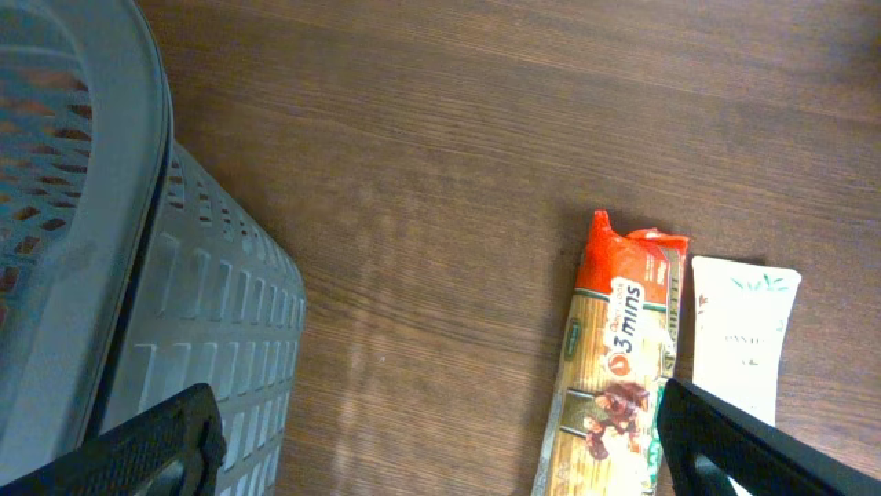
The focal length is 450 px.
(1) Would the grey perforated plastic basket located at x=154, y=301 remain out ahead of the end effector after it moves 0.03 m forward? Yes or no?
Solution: Yes
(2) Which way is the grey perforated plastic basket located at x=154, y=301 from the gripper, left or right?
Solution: left
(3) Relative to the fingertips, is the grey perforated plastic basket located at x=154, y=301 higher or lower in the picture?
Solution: Higher
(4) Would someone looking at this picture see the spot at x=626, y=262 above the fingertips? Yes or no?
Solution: Yes
